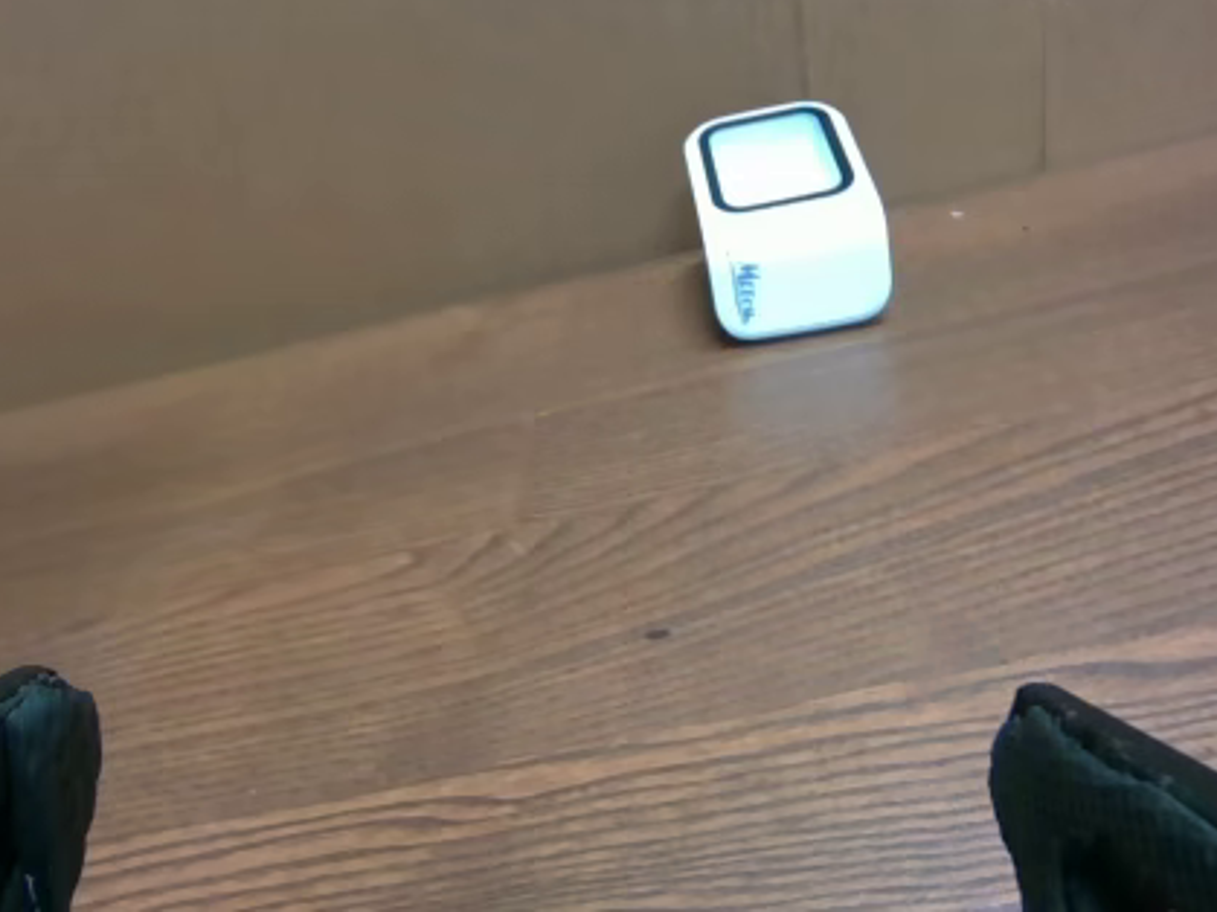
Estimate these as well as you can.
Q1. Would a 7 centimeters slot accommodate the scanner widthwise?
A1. no

